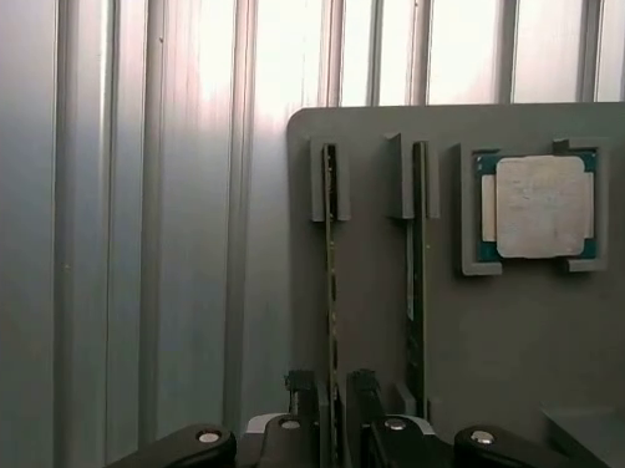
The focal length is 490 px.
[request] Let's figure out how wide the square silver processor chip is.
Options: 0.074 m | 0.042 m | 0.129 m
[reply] 0.042 m
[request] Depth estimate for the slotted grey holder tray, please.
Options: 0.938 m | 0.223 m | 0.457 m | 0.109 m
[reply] 0.223 m
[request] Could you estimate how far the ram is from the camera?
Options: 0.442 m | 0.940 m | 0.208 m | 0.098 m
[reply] 0.208 m
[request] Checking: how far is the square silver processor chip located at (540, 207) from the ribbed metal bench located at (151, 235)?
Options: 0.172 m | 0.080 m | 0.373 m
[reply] 0.172 m
